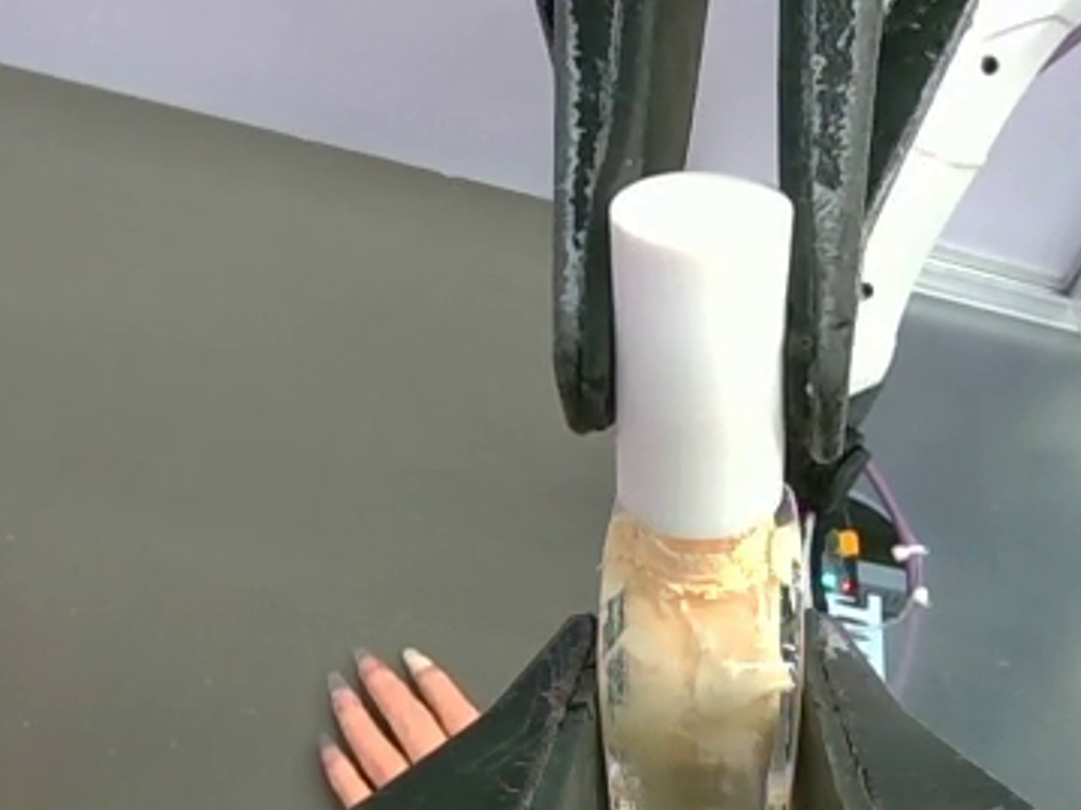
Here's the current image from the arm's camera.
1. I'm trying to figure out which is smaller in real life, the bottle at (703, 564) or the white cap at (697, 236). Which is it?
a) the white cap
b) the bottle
a
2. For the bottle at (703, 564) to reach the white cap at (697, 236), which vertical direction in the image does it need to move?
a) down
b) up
b
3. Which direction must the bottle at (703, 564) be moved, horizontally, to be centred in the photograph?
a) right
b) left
b
